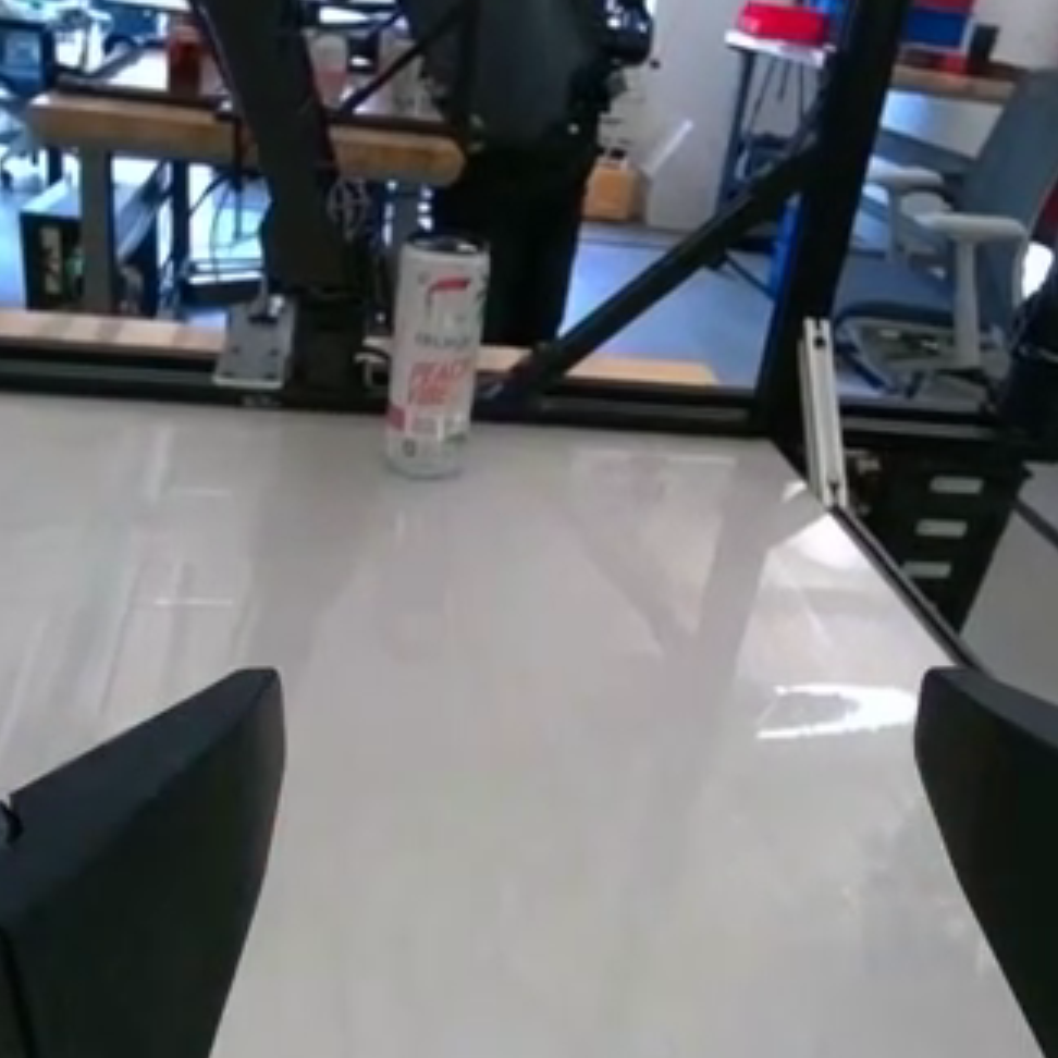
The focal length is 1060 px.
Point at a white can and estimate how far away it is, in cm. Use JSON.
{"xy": [442, 279], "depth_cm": 68.3}
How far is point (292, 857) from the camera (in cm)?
42.7
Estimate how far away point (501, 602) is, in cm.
62.3
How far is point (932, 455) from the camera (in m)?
0.979
